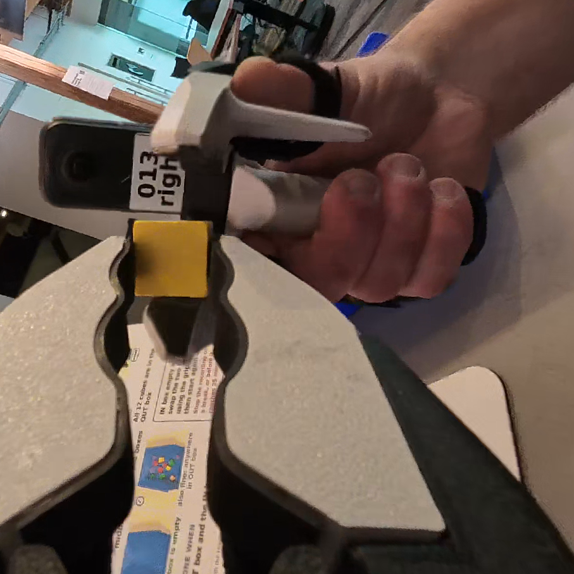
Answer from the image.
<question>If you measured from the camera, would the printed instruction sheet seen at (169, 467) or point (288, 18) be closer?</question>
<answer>Going with the printed instruction sheet seen at (169, 467).</answer>
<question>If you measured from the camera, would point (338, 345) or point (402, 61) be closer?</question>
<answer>Going with point (338, 345).</answer>
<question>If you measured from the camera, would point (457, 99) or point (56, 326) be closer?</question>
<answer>Going with point (56, 326).</answer>
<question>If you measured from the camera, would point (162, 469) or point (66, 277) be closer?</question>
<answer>Going with point (66, 277).</answer>
